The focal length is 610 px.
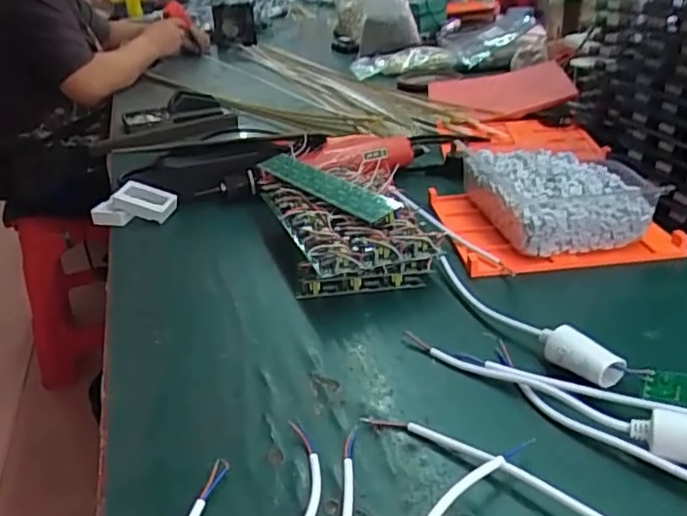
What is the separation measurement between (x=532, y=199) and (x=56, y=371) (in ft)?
4.475

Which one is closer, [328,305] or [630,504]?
[630,504]

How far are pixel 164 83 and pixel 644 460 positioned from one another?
1315mm

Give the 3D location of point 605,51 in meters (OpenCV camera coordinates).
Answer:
(0.321, -0.253, 0.761)

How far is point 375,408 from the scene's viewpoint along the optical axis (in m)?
0.387

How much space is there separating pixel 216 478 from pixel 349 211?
0.905 feet

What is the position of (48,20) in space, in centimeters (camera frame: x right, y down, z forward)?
(-69.3, -55.7, 139.7)

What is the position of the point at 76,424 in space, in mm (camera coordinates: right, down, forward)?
(-696, 434, 1555)

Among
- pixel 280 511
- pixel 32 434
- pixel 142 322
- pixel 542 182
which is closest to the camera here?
pixel 280 511

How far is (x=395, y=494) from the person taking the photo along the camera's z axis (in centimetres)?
33.1

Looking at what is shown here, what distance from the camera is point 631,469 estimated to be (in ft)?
1.119

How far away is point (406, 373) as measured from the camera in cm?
41.8

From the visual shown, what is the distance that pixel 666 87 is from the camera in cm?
57.7

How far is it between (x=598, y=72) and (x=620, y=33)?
0.064m

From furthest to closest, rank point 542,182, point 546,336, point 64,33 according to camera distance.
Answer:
point 64,33 → point 542,182 → point 546,336

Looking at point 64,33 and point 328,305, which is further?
point 64,33

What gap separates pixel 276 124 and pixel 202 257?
0.459 metres

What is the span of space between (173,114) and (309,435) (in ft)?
2.656

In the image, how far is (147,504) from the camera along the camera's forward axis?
34.2cm

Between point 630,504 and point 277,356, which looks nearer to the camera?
point 630,504

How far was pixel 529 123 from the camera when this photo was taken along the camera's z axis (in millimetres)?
841

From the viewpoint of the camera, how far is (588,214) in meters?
0.521

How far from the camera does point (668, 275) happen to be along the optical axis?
0.515 m
